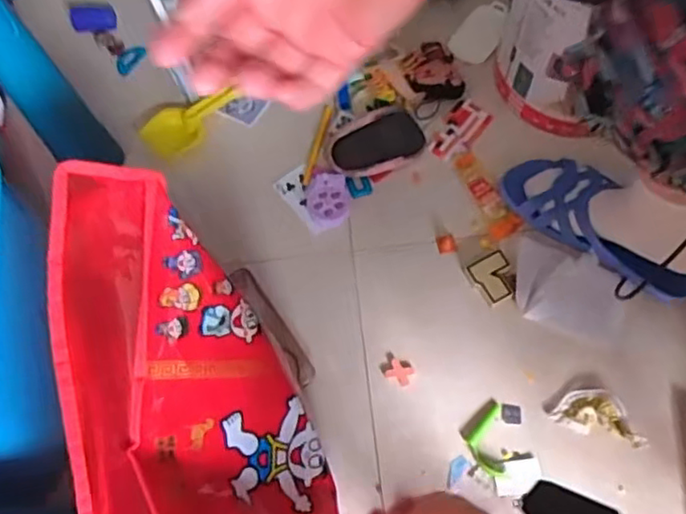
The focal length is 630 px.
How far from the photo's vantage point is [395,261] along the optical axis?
77.7 centimetres

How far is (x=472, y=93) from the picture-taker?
85.2cm

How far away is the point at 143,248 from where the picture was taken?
1.734 feet

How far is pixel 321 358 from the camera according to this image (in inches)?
28.54

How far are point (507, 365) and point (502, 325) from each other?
4.9cm

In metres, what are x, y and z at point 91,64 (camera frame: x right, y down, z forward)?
(-0.407, -0.313, 1.048)

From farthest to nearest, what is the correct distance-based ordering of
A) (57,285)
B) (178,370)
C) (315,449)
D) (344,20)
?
(315,449) > (178,370) > (57,285) > (344,20)

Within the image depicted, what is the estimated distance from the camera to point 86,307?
49.6 centimetres

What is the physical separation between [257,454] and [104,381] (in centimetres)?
15.7

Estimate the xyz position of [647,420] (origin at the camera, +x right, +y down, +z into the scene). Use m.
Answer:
(0.338, 0.181, 0.673)

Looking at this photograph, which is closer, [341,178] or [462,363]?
[462,363]

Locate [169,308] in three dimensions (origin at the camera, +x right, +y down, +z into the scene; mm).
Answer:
(-143, 42, 536)

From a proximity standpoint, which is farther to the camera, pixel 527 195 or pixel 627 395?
pixel 527 195

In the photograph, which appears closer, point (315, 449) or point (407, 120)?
point (315, 449)

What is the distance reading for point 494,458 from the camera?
67.2 cm

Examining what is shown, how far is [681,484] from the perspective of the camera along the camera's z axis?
0.639 meters

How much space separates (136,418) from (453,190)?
0.481 m

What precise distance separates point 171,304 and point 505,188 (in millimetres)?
446

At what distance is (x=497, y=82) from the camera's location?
2.789 feet

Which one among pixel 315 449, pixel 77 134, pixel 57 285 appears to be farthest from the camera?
pixel 77 134

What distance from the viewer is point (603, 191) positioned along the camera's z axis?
0.716 m

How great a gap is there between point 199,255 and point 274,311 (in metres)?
0.219

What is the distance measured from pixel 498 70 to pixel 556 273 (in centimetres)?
28.8
